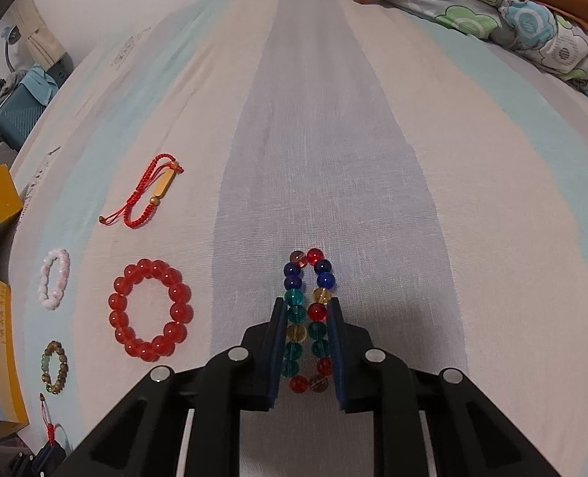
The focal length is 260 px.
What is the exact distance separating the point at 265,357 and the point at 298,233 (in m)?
0.096

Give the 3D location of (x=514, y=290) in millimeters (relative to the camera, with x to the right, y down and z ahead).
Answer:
(145, 34, 119)

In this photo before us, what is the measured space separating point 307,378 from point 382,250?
0.285 ft

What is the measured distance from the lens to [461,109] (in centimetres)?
19.8

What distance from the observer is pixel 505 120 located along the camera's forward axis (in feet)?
0.606

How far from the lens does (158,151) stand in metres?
0.230

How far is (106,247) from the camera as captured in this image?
7.28 inches

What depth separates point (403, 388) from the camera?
5.4cm

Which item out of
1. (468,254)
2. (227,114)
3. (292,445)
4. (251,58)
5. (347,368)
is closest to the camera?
(347,368)

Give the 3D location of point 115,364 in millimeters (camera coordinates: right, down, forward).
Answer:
(-136, 93, 140)

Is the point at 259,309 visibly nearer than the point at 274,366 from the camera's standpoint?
No

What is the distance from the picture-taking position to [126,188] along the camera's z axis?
214mm

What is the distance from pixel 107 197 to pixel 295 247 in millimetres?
214

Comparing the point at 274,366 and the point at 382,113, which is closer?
the point at 274,366

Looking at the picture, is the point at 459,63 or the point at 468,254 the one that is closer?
the point at 468,254

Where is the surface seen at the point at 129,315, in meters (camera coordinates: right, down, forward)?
(-0.123, 0.056, 0.155)

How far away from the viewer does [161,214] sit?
0.187m

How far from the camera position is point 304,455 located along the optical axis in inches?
4.11

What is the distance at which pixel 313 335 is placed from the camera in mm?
129

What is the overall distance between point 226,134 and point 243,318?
166 millimetres

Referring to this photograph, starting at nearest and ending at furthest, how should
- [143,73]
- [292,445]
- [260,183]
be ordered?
[292,445]
[260,183]
[143,73]

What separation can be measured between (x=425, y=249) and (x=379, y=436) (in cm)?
12.5
